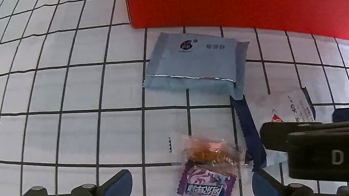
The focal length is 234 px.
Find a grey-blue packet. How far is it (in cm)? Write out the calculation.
Location: (195, 60)
Opposite edges: (150, 58), (245, 70)
Apparent span = √((245 - 150)² + (70 - 58)²) = 96 px
Actual span ≈ 8.4 cm
Depth = focal length × actual span / apparent span = 234 × 8.4 / 96 = 20.5 cm
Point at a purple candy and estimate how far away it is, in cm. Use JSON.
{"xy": [207, 185], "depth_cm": 16.7}
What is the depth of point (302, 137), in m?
0.10
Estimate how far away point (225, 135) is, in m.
0.19
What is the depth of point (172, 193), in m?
0.17
